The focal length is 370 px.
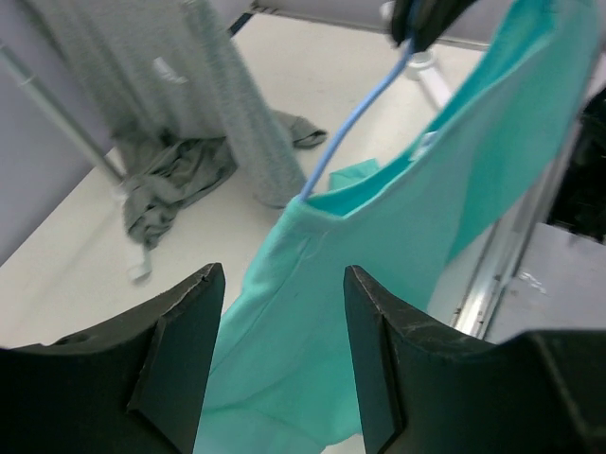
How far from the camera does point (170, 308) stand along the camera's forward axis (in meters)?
0.096

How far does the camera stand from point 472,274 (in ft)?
1.600

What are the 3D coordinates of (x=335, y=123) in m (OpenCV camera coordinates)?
(0.071, -0.192, 0.663)

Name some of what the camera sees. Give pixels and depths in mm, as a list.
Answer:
- cloth (379, 236): 221 mm

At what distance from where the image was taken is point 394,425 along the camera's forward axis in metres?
0.075

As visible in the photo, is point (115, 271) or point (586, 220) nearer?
point (586, 220)

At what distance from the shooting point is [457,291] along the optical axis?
47.9 cm

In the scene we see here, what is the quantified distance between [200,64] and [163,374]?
15.29 inches

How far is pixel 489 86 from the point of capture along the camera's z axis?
230 millimetres

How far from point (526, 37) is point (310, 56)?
1.963ft

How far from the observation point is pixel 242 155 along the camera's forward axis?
46.3cm

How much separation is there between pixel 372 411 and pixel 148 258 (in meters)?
0.560

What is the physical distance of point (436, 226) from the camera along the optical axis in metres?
0.296

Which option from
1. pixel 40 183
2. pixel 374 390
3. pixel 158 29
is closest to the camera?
pixel 374 390

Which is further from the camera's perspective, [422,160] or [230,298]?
[230,298]

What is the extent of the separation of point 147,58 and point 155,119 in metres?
0.152

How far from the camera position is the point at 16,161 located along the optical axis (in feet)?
2.073

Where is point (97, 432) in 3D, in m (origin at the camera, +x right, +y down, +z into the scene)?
(-0.035, 0.035, 0.064)
